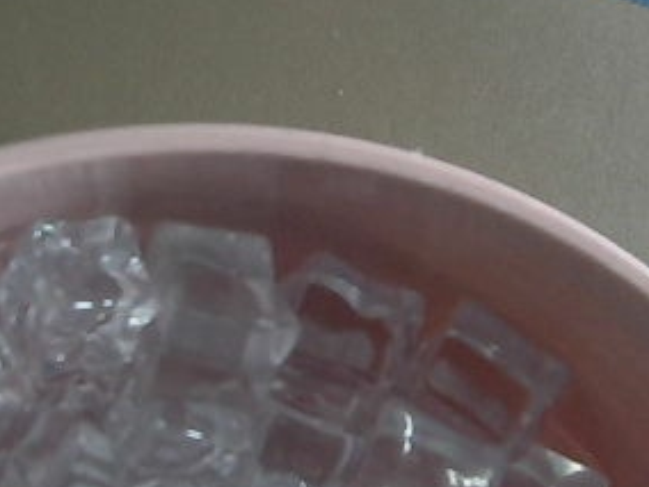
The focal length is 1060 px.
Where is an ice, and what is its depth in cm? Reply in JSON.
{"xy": [490, 385], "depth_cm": 18.3}
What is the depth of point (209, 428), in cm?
17.4
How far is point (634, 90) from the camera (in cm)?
23.8
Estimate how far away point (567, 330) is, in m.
0.167
